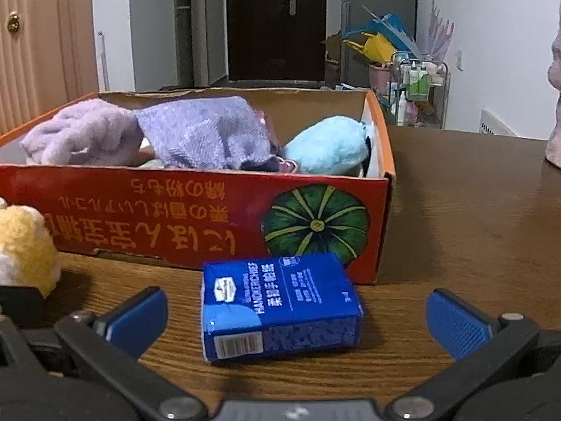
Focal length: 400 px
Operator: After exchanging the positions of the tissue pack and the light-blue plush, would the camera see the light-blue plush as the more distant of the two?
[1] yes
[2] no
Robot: 2
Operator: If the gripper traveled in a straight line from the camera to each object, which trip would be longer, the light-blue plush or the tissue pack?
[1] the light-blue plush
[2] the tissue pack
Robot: 1
